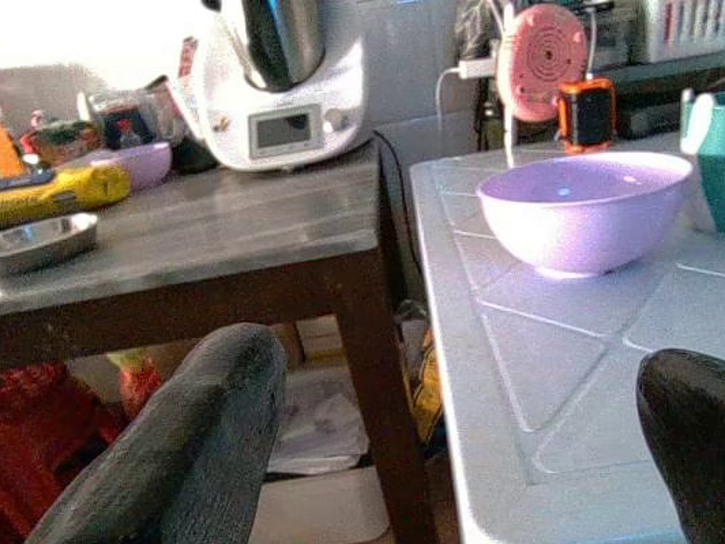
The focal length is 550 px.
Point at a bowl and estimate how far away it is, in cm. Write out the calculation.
Pixel: (583, 207)
Edge pixels: (490, 228), (683, 201)
Apparent size = sqrt((683 - 490)^2 + (228 - 201)^2) = 195 px
Actual size: about 11.9 cm
Depth = focal length * actual size / apparent size = 550 * 11.9 / 195 = 33.6 cm
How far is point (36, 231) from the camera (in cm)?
70.9
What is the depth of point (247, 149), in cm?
87.1
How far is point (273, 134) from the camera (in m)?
0.871
